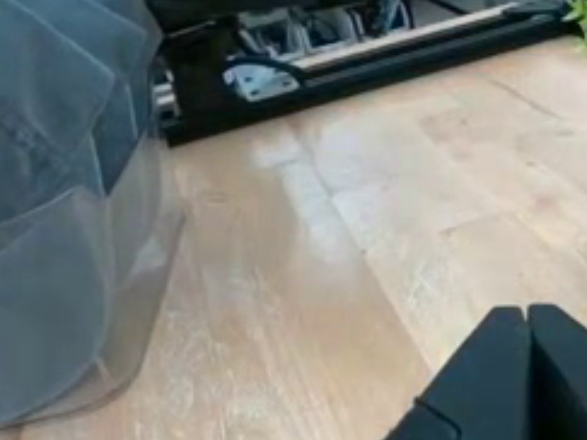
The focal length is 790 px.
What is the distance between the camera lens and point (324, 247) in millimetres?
491

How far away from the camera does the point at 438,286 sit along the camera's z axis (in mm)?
415

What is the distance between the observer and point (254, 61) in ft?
2.579

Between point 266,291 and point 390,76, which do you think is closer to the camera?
point 266,291

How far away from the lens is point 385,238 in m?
0.479

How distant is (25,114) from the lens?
0.375 m

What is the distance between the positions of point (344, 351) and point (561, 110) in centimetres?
31.2

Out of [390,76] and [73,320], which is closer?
[73,320]

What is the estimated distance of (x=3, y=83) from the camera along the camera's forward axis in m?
0.367

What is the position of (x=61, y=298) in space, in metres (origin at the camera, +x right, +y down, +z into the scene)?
(-0.107, 0.037, 0.397)

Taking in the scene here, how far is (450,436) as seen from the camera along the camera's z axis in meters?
0.066

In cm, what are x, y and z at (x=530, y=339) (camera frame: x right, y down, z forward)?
(2.8, 1.4, 8.8)

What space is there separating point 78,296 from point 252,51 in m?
0.453

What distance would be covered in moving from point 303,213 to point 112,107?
0.149 m

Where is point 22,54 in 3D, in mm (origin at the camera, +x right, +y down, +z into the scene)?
(-119, -75, 377)

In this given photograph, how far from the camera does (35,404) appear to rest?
41.1cm

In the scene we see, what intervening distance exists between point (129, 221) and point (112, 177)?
0.038 m

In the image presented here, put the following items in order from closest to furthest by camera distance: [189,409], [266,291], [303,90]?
1. [189,409]
2. [266,291]
3. [303,90]

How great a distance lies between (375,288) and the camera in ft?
1.413

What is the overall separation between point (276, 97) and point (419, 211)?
284mm

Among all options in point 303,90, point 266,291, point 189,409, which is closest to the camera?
point 189,409

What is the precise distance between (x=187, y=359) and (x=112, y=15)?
20.4 centimetres

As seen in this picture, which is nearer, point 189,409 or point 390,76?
point 189,409
